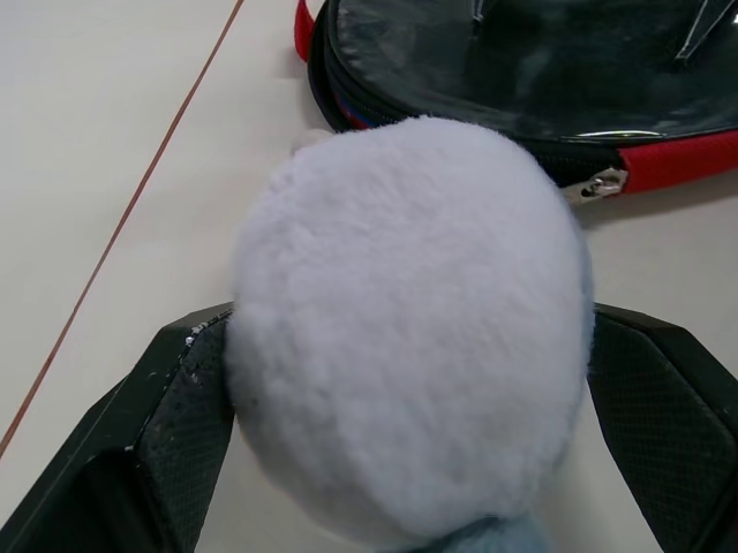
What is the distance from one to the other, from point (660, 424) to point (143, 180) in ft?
0.576

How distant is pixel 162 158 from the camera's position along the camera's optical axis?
6.93 inches

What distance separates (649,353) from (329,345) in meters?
0.050

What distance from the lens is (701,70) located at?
0.137 metres

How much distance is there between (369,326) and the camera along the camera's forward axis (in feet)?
0.218

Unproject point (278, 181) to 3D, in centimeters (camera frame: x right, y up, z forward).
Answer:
(-1.6, 1.8, 8.2)

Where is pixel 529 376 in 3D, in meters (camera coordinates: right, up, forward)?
(0.023, -0.014, 0.065)

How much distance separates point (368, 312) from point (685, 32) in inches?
6.05

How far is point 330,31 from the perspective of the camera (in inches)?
6.71

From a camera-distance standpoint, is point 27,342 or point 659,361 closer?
point 659,361

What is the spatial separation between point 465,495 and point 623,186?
0.104 m

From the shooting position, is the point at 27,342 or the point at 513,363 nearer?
the point at 513,363

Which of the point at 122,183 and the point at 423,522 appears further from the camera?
the point at 122,183

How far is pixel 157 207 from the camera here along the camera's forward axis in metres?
0.162

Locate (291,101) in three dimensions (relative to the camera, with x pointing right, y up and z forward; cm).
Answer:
(-3.1, 7.1, 18.1)

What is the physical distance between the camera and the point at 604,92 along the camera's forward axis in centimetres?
13.8

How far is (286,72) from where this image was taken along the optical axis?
0.193 metres

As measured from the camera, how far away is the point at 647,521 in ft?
0.239

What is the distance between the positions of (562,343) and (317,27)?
0.169m

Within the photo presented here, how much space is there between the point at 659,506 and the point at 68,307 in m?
0.163

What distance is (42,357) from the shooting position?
13.7 cm
